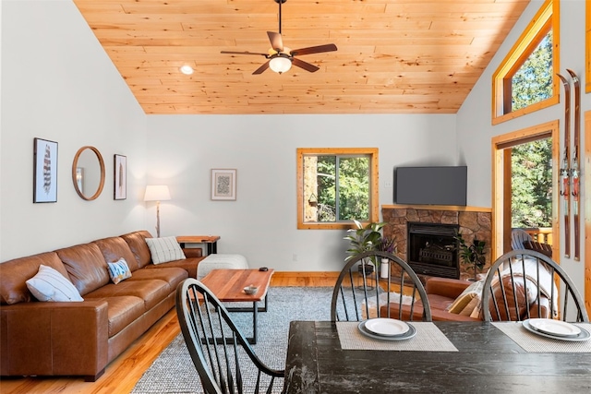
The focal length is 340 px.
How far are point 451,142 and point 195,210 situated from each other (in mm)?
4415

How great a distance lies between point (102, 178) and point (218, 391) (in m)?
4.15

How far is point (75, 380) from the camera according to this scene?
98.7 inches

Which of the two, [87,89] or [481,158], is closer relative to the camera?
[87,89]

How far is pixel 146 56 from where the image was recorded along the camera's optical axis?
447 cm

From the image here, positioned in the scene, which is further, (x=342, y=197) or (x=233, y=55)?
(x=342, y=197)

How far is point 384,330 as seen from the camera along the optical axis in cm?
147

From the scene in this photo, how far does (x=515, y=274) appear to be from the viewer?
241cm

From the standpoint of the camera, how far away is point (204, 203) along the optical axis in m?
5.71

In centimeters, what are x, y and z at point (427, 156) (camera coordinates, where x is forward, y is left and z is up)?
(560, -218, 67)

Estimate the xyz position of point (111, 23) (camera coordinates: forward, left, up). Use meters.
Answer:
(4.01, 2.19, 2.06)

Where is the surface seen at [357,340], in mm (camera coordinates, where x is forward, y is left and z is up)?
(1413, -261, -598)

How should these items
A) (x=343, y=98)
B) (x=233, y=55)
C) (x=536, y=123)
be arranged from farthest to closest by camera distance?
(x=343, y=98) → (x=233, y=55) → (x=536, y=123)

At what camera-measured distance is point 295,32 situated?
13.2ft

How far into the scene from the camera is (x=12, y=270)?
2.70 m

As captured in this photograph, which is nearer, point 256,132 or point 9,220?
point 9,220

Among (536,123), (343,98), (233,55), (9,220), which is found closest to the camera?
(9,220)

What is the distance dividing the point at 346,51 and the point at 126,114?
3328mm

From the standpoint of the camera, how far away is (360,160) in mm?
5816

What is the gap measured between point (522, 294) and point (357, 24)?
328 cm

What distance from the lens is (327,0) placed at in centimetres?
365

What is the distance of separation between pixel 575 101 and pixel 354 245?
338 cm

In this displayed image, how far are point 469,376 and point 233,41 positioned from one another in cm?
421
